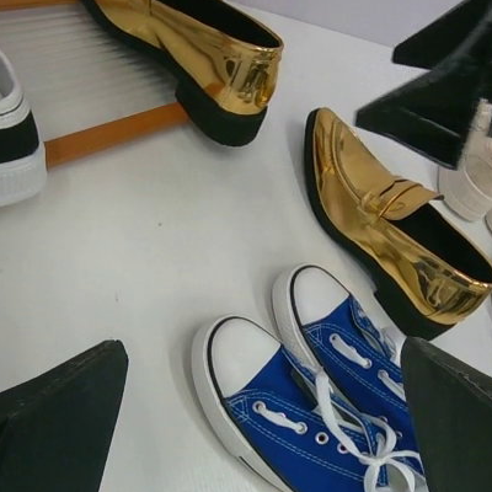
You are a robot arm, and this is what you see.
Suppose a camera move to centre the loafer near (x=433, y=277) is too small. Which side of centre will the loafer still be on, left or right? Right.
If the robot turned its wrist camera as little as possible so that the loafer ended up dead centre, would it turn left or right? Right.
